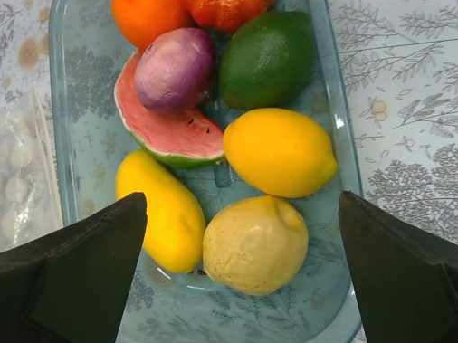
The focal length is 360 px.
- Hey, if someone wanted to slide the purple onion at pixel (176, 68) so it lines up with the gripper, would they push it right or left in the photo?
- right
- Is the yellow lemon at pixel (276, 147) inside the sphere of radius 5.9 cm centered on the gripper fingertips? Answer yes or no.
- no
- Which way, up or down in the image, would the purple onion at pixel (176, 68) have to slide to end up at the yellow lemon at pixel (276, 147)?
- down
